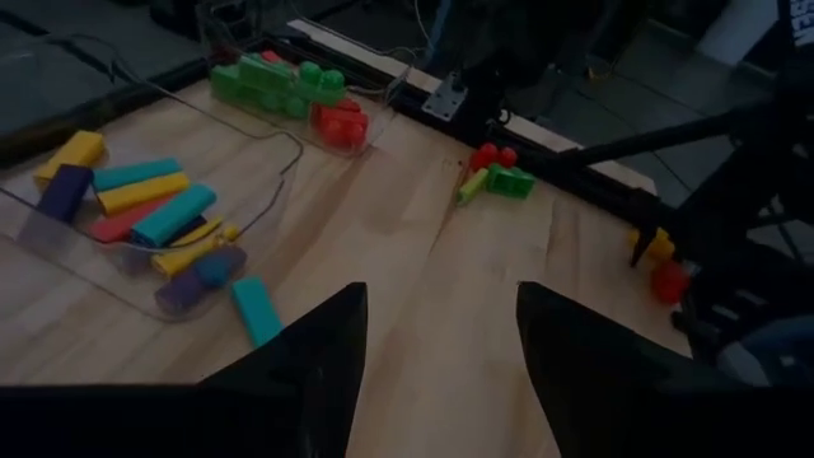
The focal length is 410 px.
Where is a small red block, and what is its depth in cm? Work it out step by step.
Location: (668, 277)
Edges: (654, 294), (684, 272)
Size in pixels = √((684 − 654)² + (294 − 272)²) = 37 px
True size ≈ 4.7 cm
Distance from the camera = focal length × true size / size in pixels = 410 × 4.7 / 37 = 52.1 cm
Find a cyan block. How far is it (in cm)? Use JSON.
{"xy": [115, 177], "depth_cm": 38.5}
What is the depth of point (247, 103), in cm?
54.8
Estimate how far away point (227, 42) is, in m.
0.563
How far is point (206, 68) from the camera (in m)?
0.559
